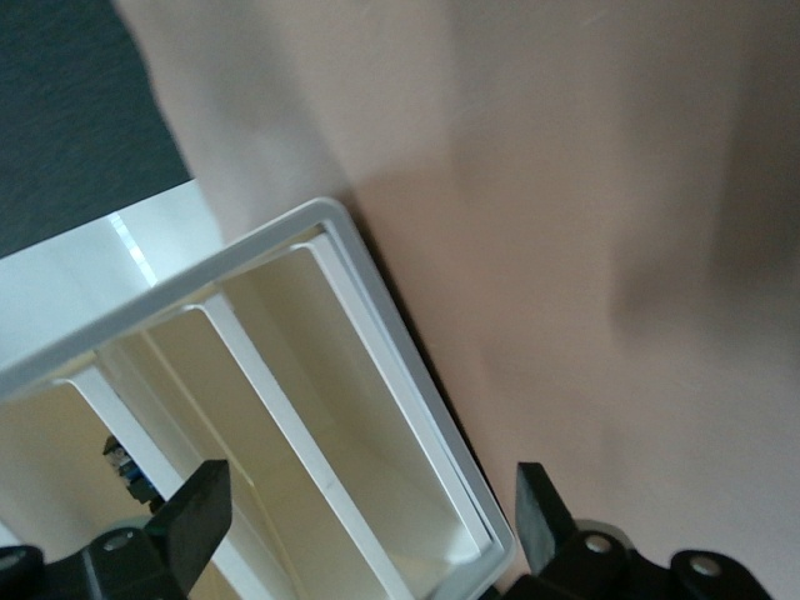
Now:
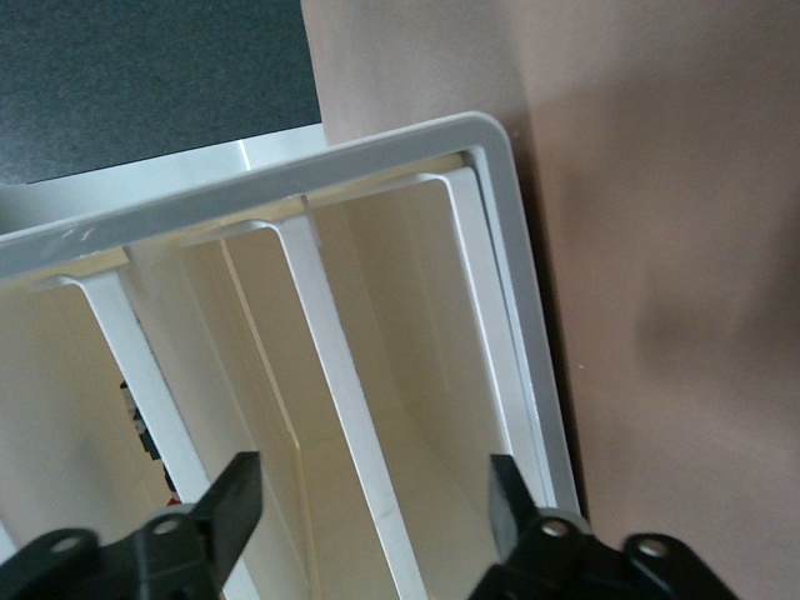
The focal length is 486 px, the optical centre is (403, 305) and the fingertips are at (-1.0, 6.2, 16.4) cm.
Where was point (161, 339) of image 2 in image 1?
[133, 405]
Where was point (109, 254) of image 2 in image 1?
[85, 355]
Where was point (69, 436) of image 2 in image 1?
[58, 500]
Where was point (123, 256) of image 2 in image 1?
[93, 354]
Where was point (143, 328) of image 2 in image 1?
[122, 399]
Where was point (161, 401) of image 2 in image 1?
[149, 448]
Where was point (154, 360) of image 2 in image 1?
[136, 420]
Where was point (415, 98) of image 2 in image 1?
[278, 177]
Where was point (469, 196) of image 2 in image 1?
[329, 253]
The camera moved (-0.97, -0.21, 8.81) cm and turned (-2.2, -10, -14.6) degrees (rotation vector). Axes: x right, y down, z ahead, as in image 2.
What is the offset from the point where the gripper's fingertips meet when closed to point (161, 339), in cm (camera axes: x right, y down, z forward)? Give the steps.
In image 1: (133, 405)
Lens distortion: small
With the camera's turn undone = (133, 405) rotated by (2.2, 10, 14.6) degrees = (223, 324)
Disparity in x = 223 - 161 = 62 px
Pixels from centre = 223 - 403 = -180 px
Depth = (focal length * move right - pixels from centre * move ahead) / disparity = (486 * (-0.97) - (-180) * 8.81) / 62 = (-471.42 - (-1585.8)) / 62 = 1114.38 / 62 = 18.0 cm
Right of the camera = (x - centre x) * depth / focal length = (161 - 403) * 18.0 / 486 = -9.0 cm
Down from the camera = (y - centre y) * depth / focal length = (339 - 305) * 18.0 / 486 = 1.3 cm
From the fingertips = (right, down, depth) - fingertips = (-9.0, 1.3, 18.0) - (-1.0, 6.2, 16.4) = (-8.0, -4.9, 1.6) cm
Between the fingers? no
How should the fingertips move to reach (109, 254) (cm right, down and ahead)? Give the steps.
In image 1: (85, 355)
Lens distortion: small
With the camera's turn undone = (85, 355) rotated by (2.2, 10, 14.6) degrees = (194, 269)
Disparity in x = 194 - 109 = 85 px
Pixels from centre = 194 - 403 = -209 px
Depth = (focal length * move right - pixels from centre * move ahead) / disparity = (486 * (-0.97) - (-209) * 8.81) / 85 = (-471.42 - (-1841.29)) / 85 = 1369.87 / 85 = 16.1 cm
Right of the camera ~ -9.9 cm
Down from the camera ~ -1.7 cm
From the fingertips = (right, down, depth) - fingertips = (-9.9, -1.7, 16.1) - (-1.0, 6.2, 16.4) = (-8.9, -7.9, -0.3) cm
Between the fingers? no
